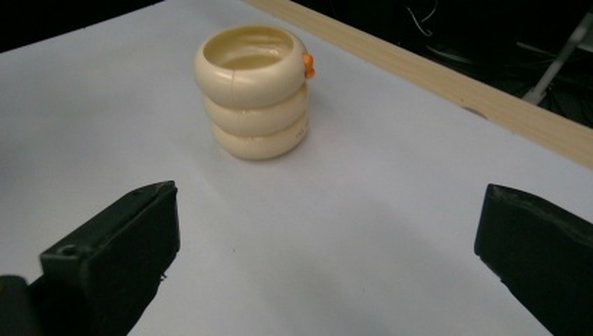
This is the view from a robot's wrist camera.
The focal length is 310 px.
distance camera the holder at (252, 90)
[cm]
23.9 cm
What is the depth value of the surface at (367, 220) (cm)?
26.3 cm
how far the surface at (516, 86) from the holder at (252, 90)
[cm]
164.8 cm
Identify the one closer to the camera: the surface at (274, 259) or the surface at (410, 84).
The surface at (274, 259)
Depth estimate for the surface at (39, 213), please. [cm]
27.9 cm
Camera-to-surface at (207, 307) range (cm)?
22.3 cm
